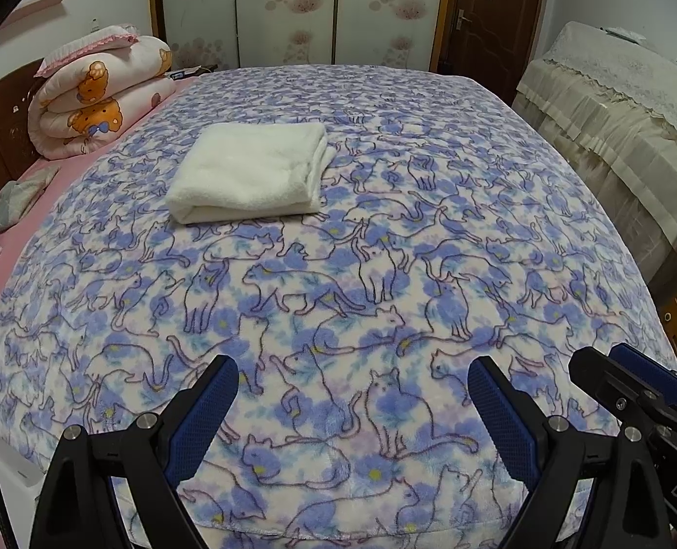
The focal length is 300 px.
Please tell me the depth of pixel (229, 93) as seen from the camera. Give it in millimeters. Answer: 991 millimeters.
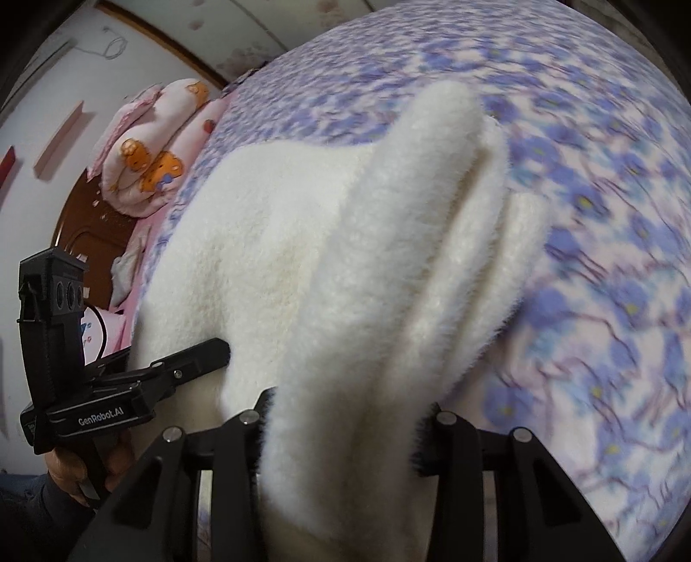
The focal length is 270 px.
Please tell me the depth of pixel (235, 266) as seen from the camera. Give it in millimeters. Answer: 163 millimeters.
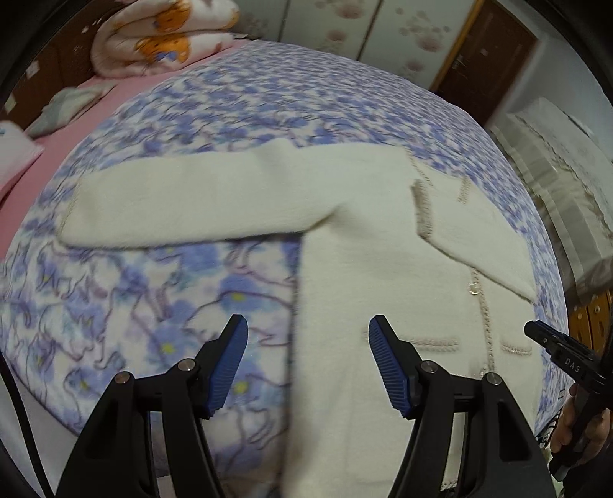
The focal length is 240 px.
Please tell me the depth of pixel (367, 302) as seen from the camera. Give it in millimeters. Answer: 260 millimeters.
